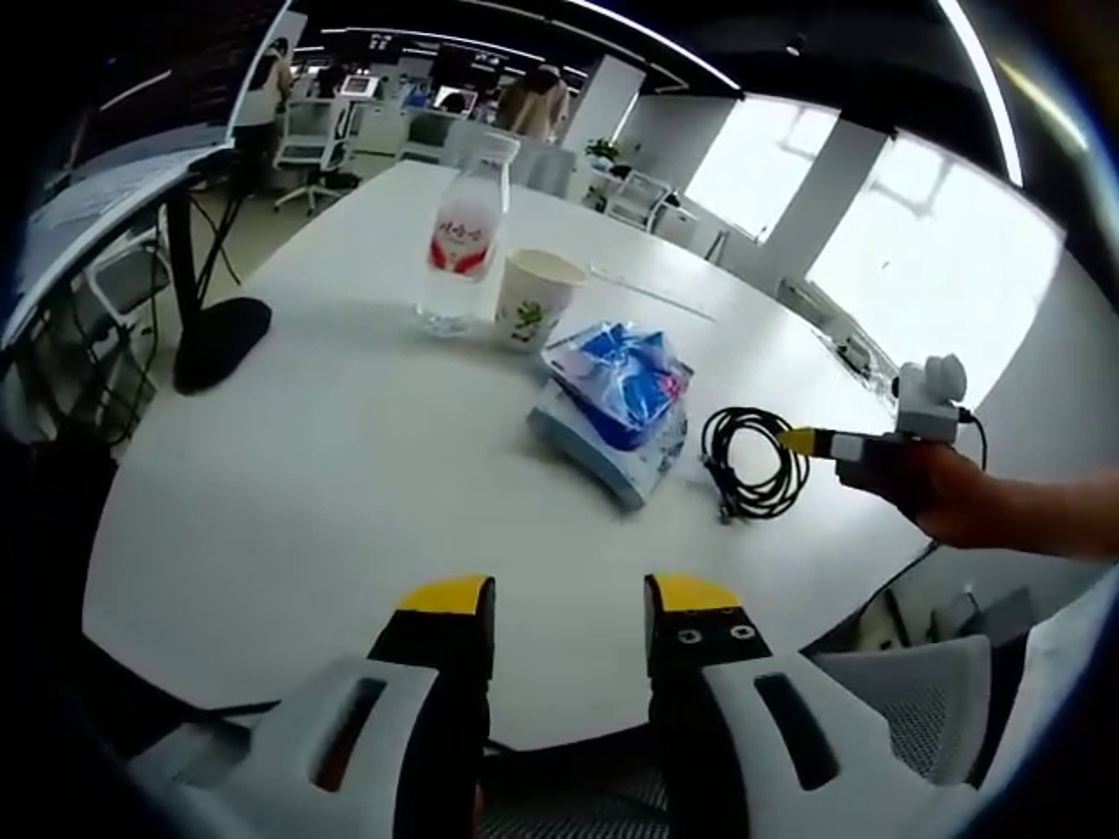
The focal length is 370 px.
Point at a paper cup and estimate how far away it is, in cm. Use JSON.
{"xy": [542, 280], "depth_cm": 27.5}
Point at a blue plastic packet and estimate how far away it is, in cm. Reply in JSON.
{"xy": [607, 388], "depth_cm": 28.1}
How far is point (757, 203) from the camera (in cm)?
296.7
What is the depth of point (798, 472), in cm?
35.4
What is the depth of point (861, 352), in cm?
136.5
